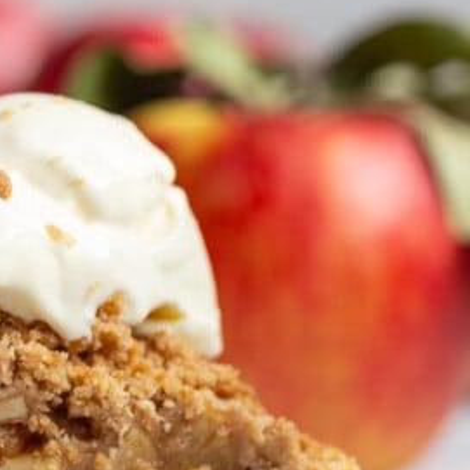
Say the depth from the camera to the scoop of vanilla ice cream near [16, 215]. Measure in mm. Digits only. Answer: 539
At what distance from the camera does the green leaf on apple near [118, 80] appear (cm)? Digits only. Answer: 74.6
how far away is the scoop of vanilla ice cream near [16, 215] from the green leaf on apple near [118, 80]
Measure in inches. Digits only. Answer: 8.3
